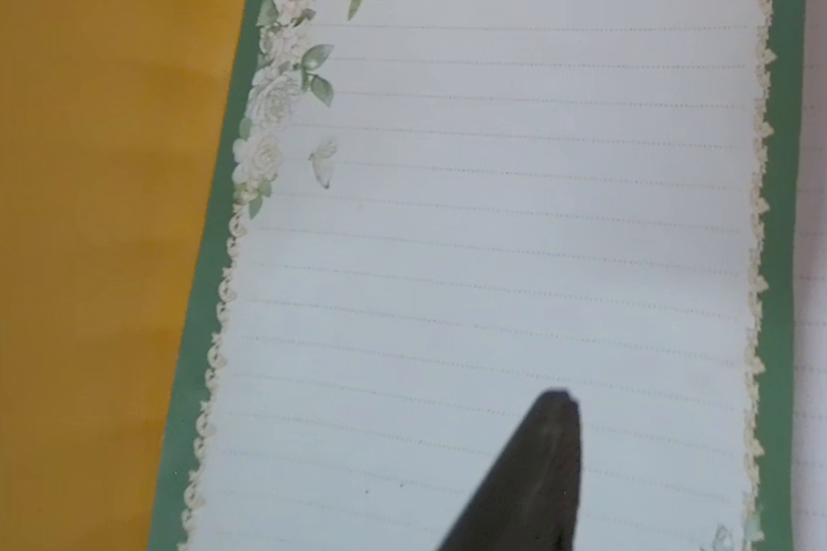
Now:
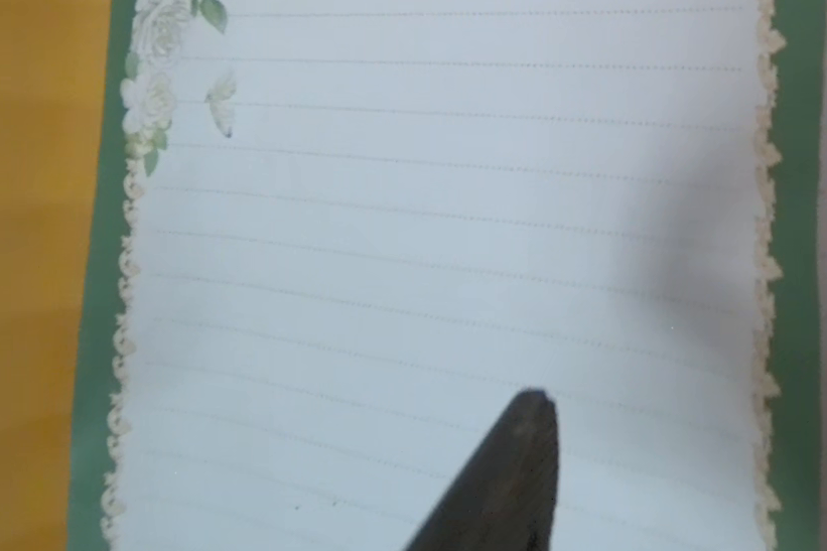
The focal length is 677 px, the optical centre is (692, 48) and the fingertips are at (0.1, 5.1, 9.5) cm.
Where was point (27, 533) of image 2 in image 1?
[115, 523]
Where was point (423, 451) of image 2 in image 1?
[472, 434]
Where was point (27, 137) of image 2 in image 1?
[150, 184]
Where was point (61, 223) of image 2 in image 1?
[172, 255]
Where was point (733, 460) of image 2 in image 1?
[727, 424]
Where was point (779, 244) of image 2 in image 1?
[766, 267]
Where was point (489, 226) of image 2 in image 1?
[537, 257]
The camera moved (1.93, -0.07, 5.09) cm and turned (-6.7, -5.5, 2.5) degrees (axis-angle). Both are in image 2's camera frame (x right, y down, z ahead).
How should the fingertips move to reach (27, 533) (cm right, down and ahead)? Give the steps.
Match in image 1: (115, 523)
Lens distortion: small
With the camera's turn undone = (115, 523) rotated by (6.7, 5.5, -2.5) degrees = (269, 406)
Parallax in x = 269 - 27 = 242 px
Pixels from centre = 269 - 692 = -423 px
Depth = (focal length * move right - pixels from centre * move ahead) / parallax = (677 * 1.93 - (-423) * 5.09) / 242 = (1306.61 - (-2153.07)) / 242 = 3459.68 / 242 = 14.3 cm
Right of the camera ~ -14.1 cm
Down from the camera ~ 9.6 cm
Offset = (right, down, depth) - fingertips = (-14.1, 9.6, 14.3) - (0.1, 5.1, 9.5) = (-14.2, 4.5, 4.8) cm
Would closing now pinch that exact spot? no
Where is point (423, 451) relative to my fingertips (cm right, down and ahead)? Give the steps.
Match in image 1: (472, 434)
Lens distortion: small
With the camera's turn undone = (472, 434) rotated by (6.7, 5.5, -2.5) degrees = (566, 335)
Parallax in x = 566 - 423 = 143 px
Pixels from centre = 566 - 692 = -126 px
Depth = (focal length * move right - pixels from centre * move ahead) / parallax = (677 * 1.93 - (-126) * 5.09) / 143 = (1306.61 - (-641.34)) / 143 = 1947.95 / 143 = 13.6 cm
Right of the camera ~ -5.4 cm
Down from the camera ~ 7.6 cm
Offset = (right, down, depth) - fingertips = (-5.4, 7.6, 13.6) - (0.1, 5.1, 9.5) = (-5.5, 2.5, 4.1) cm
Would closing now pinch that exact spot? no
